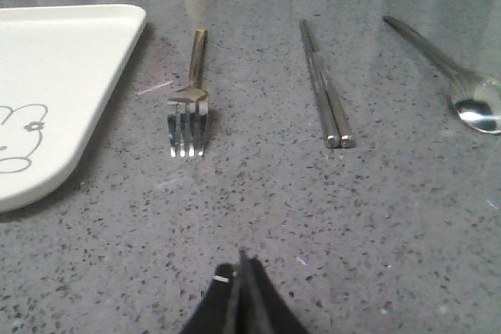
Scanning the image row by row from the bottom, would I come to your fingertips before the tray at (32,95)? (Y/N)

Y

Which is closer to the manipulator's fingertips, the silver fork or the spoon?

silver fork

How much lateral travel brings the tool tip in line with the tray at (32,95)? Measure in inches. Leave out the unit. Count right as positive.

-5.4

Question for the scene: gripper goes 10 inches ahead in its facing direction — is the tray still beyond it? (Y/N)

N

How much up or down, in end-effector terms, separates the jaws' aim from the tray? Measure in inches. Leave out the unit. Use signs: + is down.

-1.0

